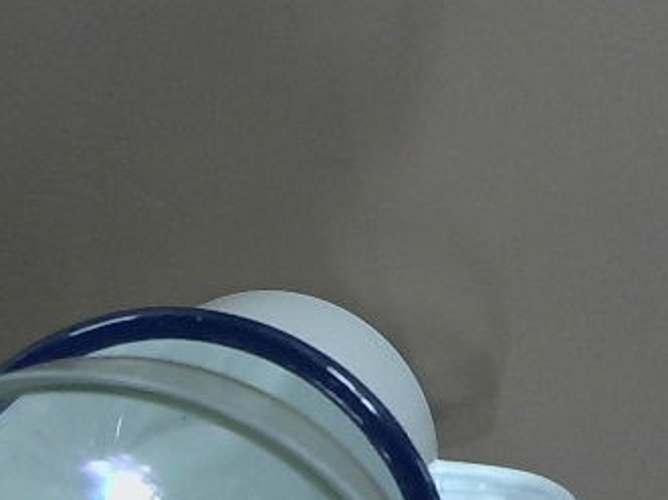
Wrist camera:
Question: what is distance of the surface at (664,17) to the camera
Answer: 26.7 cm

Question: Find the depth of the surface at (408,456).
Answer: 19.0 cm

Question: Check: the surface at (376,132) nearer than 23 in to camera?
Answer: yes

